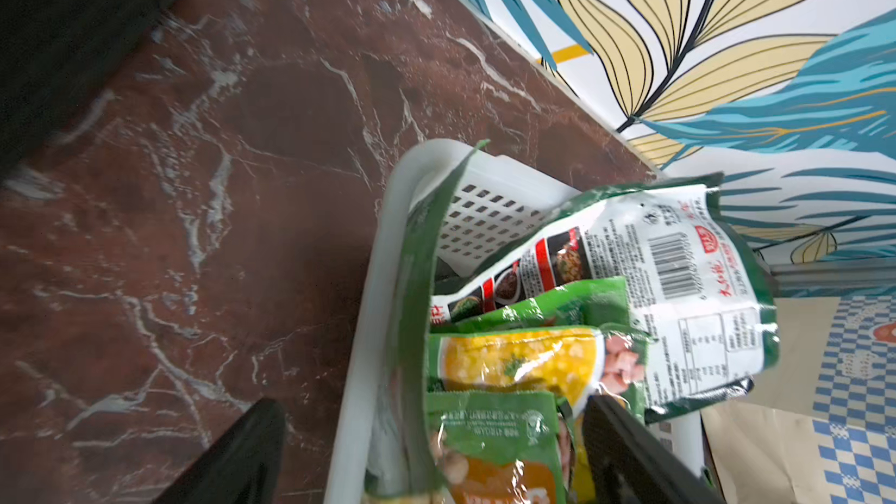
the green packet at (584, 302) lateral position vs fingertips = 3 in to the right
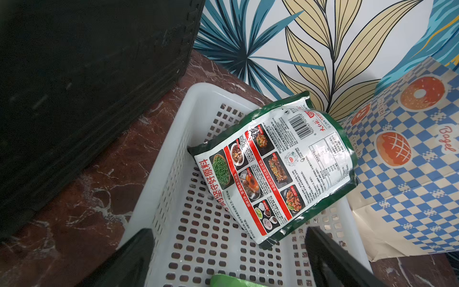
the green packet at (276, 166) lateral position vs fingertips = 3 in to the right
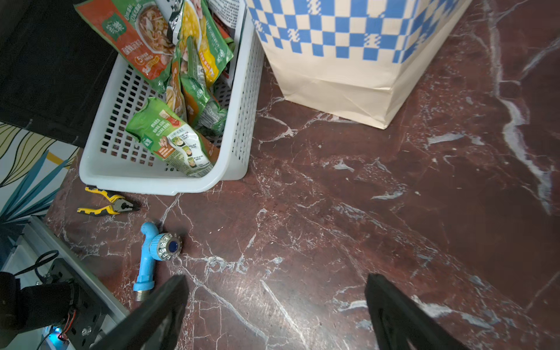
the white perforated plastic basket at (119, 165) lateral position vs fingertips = 10 in to the left
